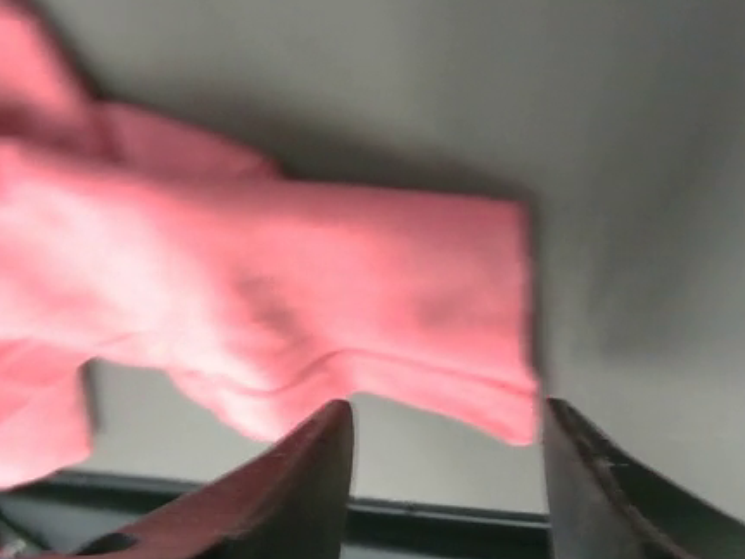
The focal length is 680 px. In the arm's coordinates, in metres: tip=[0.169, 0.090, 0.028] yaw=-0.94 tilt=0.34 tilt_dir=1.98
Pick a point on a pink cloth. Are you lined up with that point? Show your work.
Pink cloth: pixel (85, 229)
Spot straight below the gripper: (461, 375)
Error right in the image ~ -0.073 m
Error up in the image ~ 0.037 m
Image right, in the arm's axes = (cos(yaw), sin(yaw)) = (cos(-0.94), sin(-0.94)) = (0.590, -0.808)
Image up, in the arm's axes = (-sin(yaw), cos(yaw)) = (0.808, 0.590)
Move = error right * image right + error up * image up = -0.073 * (0.590, -0.808) + 0.037 * (0.808, 0.590) = (-0.013, 0.081) m
Goal = tip + move = (0.169, 0.090) + (-0.013, 0.081) = (0.156, 0.171) m
Distance to move = sqrt((-0.013)**2 + 0.081**2) = 0.082 m
Lined up (within 0.02 m)? 0.082 >= 0.02, so no
